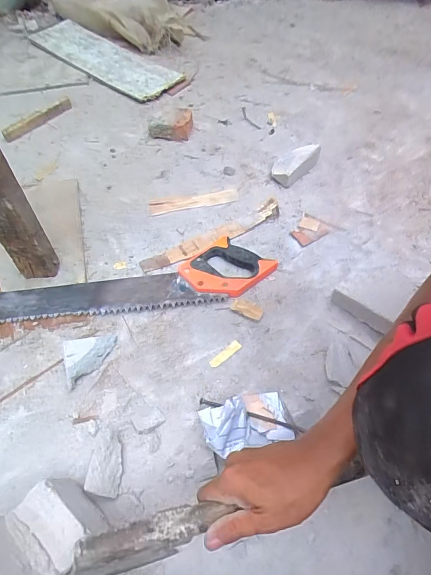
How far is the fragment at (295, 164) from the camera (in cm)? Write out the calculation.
Opposite edges: (274, 181), (319, 145)
Real span ~ 12.4 cm
Span in pixels = sqrt((319 - 274)**2 + (181 - 145)**2) = 58 px
Focal length ~ 390 px
Depth = focal length * real span / span in pixels = 390 * 12.4 / 58 = 83.4 cm
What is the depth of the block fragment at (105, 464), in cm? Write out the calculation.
Opposite edges: (115, 432), (99, 496)
Real span ~ 8.8 cm
Span in pixels = sqrt((115 - 99)**2 + (496 - 432)**2) = 66 px
Depth = focal length * real span / span in pixels = 390 * 8.8 / 66 = 52.0 cm
